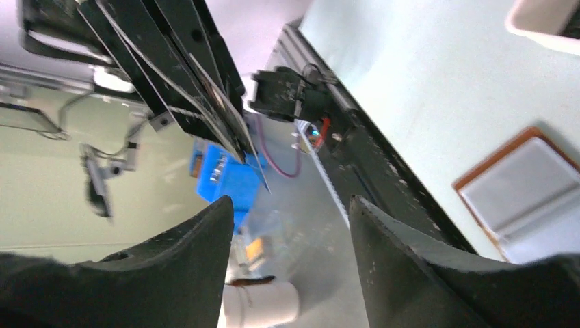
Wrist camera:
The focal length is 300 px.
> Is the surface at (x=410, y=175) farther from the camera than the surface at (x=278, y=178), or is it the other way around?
The surface at (x=278, y=178) is farther.
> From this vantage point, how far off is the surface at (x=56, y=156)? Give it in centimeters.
Looks like 111.1 centimeters.
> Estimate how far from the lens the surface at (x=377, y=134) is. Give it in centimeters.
Close to 47.2 centimeters.
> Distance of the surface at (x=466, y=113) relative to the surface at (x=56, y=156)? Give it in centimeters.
It comes to 134.5 centimeters.
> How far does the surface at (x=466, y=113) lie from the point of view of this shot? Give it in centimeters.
It's 35.1 centimeters away.
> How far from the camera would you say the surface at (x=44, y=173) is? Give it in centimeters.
Around 112.9 centimeters.
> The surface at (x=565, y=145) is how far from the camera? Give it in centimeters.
It's about 27.1 centimeters away.
